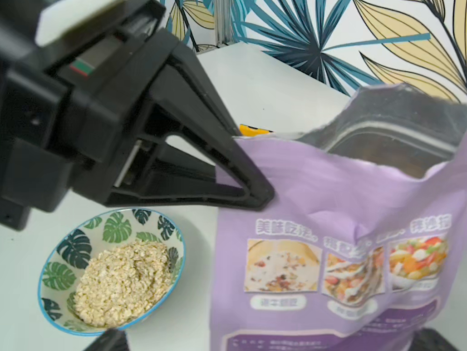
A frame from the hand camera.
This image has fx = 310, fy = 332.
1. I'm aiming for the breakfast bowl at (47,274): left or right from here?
Left
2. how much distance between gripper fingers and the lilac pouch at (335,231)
Roughly 7.3 centimetres
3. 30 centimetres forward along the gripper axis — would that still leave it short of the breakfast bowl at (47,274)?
No
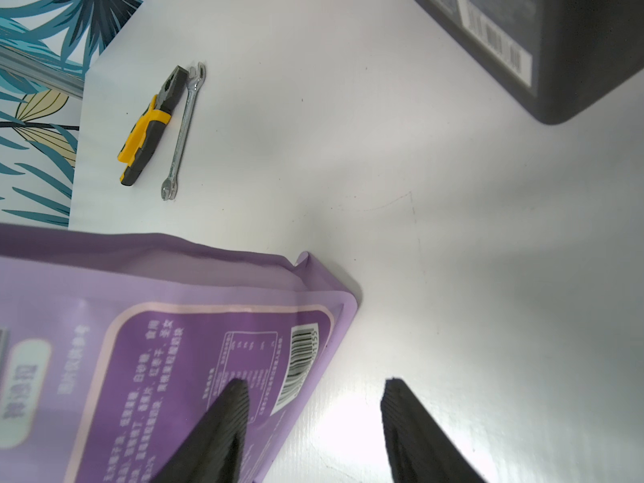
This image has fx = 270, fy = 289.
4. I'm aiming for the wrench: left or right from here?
Left
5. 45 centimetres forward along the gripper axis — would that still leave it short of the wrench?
No
